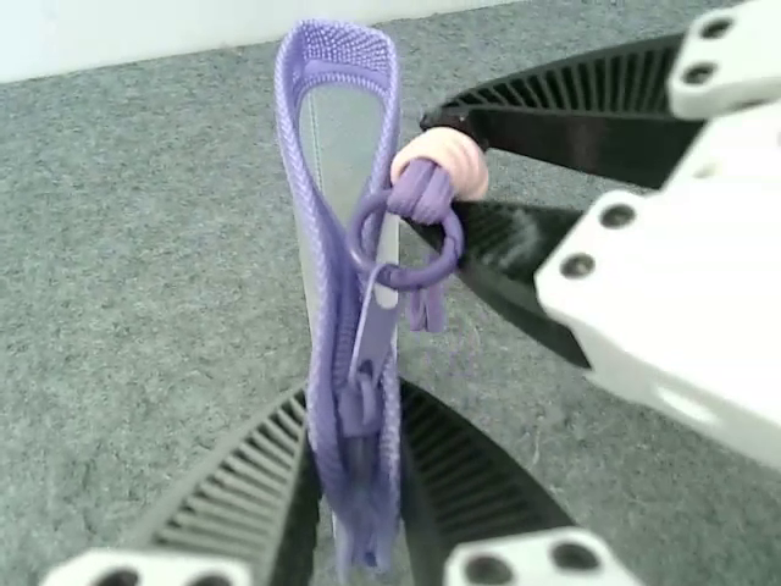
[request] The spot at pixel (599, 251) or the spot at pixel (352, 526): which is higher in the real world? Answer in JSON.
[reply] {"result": "spot at pixel (599, 251)"}
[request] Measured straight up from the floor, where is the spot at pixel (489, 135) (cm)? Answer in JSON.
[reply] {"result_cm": 19.5}
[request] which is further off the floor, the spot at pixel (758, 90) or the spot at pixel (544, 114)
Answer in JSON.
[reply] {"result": "spot at pixel (758, 90)"}
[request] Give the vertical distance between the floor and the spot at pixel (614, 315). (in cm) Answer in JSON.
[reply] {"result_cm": 23.5}
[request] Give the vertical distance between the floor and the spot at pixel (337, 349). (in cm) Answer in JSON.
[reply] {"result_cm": 19.8}
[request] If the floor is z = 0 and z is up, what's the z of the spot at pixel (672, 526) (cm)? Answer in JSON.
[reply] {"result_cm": 0.0}
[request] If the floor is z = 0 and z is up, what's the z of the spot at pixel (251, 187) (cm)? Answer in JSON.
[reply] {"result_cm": 0.0}
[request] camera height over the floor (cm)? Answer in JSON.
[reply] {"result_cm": 30.3}
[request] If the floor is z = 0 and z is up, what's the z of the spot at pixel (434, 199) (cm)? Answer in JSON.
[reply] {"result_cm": 20.5}
